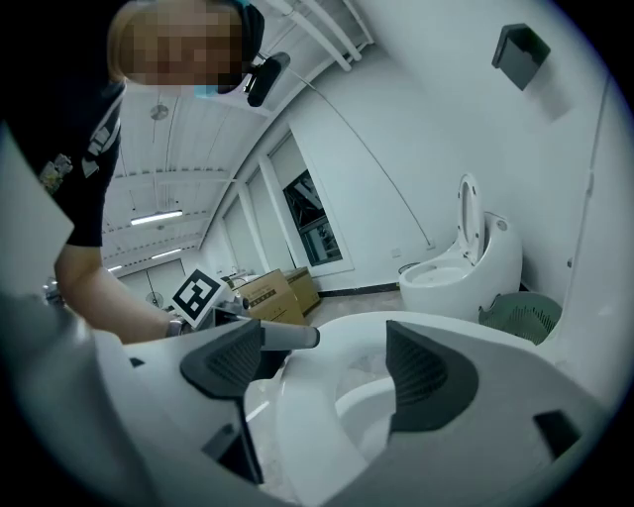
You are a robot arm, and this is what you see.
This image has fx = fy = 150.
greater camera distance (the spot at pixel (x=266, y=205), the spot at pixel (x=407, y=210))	the spot at pixel (x=266, y=205)
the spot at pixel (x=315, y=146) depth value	1.64 m
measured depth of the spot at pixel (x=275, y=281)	1.34 m
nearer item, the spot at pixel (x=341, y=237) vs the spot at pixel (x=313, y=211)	the spot at pixel (x=341, y=237)
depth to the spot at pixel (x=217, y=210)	3.89 m
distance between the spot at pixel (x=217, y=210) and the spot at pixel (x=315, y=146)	3.72 m
